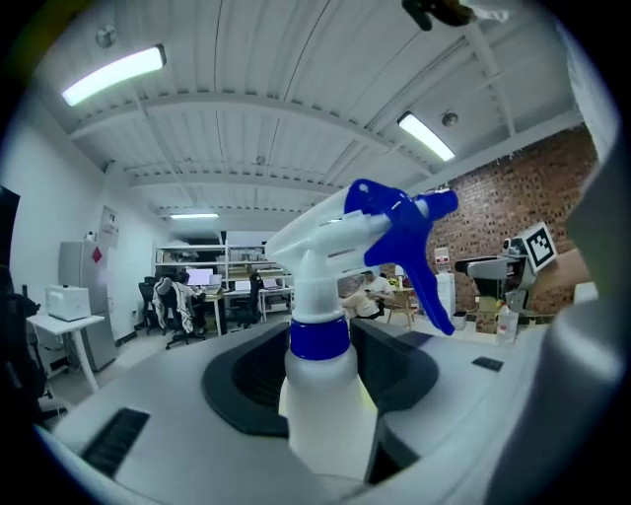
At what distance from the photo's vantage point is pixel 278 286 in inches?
143.01

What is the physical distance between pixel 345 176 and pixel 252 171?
1784mm

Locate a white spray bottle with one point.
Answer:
(330, 395)

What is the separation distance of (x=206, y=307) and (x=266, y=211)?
9.597ft

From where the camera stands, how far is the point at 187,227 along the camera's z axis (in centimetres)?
368.9

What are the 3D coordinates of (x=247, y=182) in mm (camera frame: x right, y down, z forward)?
(-1268, -1214, 2429)

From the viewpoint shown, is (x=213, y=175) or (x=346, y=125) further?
(x=213, y=175)

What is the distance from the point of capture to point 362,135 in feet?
5.328

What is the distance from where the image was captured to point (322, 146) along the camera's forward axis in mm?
2006

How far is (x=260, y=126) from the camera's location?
151.6 cm

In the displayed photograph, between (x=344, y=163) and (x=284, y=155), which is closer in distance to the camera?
(x=284, y=155)

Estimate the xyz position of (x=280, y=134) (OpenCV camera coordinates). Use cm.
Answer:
(-50.9, -156.5, 169.8)

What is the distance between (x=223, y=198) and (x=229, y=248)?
1259 millimetres

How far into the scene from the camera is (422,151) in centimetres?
202.5

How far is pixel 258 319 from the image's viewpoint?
2.306m

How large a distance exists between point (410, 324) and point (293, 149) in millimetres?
3436

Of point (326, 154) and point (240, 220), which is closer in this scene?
point (326, 154)

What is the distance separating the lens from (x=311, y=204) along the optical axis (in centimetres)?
407.7
